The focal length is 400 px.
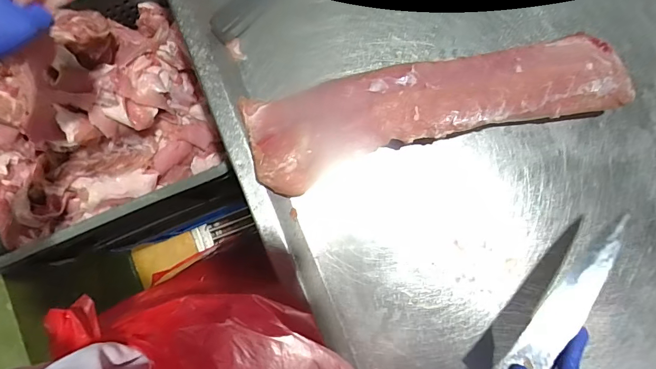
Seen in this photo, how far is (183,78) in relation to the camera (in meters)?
0.692

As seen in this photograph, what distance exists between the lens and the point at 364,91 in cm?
48.2

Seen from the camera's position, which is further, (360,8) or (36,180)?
(36,180)

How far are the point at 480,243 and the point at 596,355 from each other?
20.6cm

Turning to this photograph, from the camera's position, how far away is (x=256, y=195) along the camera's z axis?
49.3cm

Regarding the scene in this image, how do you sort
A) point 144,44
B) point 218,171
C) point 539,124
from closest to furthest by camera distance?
point 539,124 → point 218,171 → point 144,44

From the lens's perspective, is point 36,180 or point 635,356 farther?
point 36,180

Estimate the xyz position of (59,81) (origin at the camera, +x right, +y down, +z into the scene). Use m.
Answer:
(-0.371, -0.143, 0.553)

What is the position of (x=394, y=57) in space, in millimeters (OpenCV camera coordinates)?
(89, -170, 536)

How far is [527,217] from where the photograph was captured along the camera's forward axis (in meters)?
0.518

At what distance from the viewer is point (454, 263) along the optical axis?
0.518 m

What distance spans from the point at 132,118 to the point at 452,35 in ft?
1.612

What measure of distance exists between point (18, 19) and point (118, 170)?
13.19 inches

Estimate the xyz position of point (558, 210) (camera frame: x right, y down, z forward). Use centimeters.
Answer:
(30.0, 3.4, 51.9)

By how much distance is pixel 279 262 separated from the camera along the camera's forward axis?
0.487m

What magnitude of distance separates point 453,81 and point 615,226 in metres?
0.244

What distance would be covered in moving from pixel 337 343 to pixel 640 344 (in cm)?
39.3

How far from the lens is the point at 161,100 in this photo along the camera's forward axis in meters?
0.630

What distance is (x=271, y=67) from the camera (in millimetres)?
534

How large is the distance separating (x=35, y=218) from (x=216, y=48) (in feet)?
1.455

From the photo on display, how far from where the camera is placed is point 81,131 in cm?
59.5

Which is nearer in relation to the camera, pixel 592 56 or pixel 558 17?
pixel 592 56

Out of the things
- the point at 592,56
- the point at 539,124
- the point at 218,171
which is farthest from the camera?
the point at 218,171
